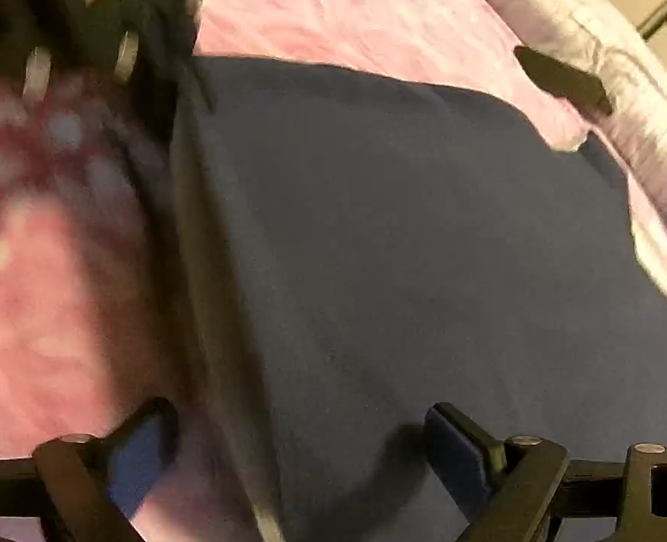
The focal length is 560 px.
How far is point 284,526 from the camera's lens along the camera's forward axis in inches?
5.08

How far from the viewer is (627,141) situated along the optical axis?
2.406 ft

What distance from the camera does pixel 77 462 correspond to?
82 mm

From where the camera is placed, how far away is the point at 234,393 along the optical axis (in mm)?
139

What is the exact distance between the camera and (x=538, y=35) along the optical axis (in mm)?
752

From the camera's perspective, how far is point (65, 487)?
0.073m

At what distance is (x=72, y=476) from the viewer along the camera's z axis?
0.077 m

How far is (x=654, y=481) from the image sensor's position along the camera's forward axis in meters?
0.079
